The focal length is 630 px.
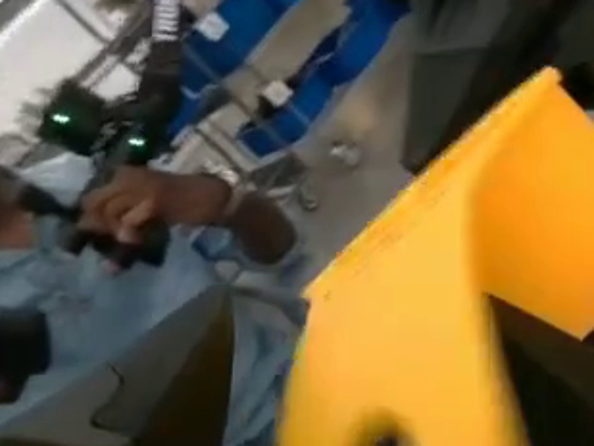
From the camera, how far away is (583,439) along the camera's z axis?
68 millimetres

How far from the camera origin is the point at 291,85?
3249mm

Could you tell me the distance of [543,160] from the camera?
118 millimetres

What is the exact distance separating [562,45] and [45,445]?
0.179 meters

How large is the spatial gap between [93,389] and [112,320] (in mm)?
803

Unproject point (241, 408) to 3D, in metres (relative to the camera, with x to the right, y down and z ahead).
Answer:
(-0.079, 0.259, 0.878)

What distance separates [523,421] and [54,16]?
301.7 centimetres

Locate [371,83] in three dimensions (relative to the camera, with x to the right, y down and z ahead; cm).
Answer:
(42.8, -80.5, 357.9)

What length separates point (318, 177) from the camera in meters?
3.426

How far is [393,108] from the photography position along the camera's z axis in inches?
131.02

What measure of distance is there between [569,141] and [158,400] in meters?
0.094

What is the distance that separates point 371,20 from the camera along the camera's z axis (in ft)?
11.261

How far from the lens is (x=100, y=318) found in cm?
82.6

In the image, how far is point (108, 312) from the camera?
0.829m

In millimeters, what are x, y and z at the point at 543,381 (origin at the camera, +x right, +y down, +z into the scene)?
(29, 19, 75)

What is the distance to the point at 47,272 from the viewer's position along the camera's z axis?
814 mm
